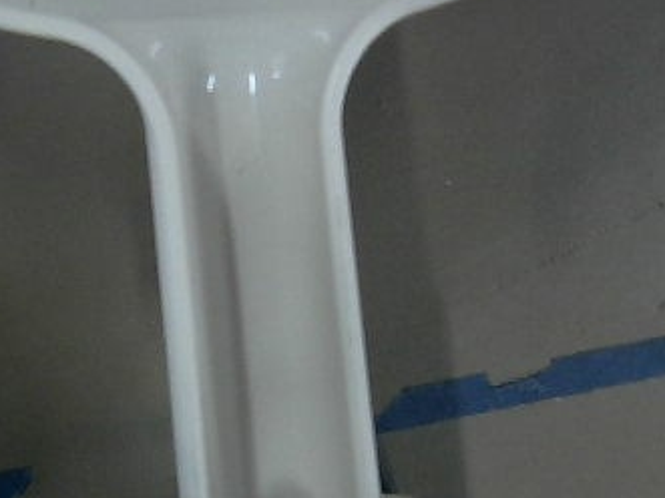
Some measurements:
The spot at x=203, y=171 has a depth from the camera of one hundred forty-one millimetres.
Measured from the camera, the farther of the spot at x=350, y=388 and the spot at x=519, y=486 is the spot at x=519, y=486.
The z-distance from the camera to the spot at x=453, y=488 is two hundred thirty-one millimetres.
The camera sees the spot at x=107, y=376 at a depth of two hundred nine millimetres.
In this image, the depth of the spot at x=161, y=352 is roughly two hundred eleven millimetres.
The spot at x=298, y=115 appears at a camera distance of one hundred forty-four millimetres.
